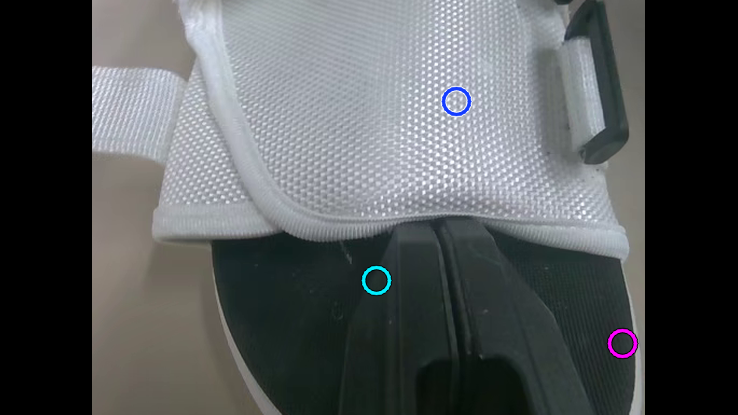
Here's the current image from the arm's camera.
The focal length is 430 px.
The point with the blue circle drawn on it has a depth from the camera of 0.100m.
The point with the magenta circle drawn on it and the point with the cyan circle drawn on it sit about 0.057m from each other.
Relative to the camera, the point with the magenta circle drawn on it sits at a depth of 0.087m.
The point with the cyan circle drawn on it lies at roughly 0.076m from the camera.
